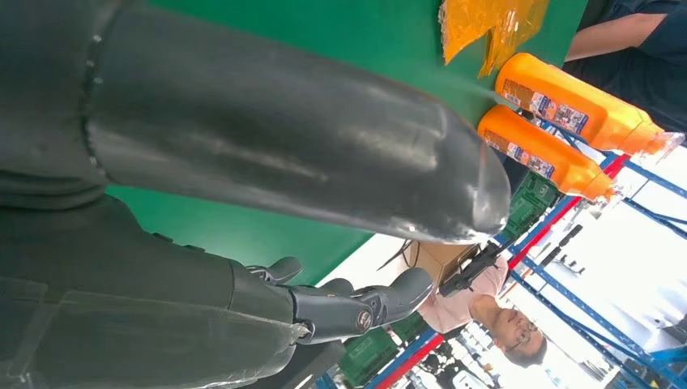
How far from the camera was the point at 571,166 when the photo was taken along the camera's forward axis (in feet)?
2.15

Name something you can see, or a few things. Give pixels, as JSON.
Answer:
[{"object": "standing bottles", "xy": [567, 121]}]
